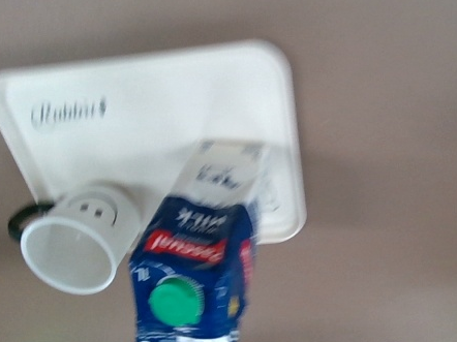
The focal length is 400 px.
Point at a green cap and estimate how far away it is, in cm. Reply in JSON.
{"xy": [175, 302], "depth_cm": 26.0}
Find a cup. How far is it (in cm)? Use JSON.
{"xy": [78, 240], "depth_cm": 44.9}
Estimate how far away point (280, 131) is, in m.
0.411
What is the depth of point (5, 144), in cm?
44.1
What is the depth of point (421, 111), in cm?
39.5
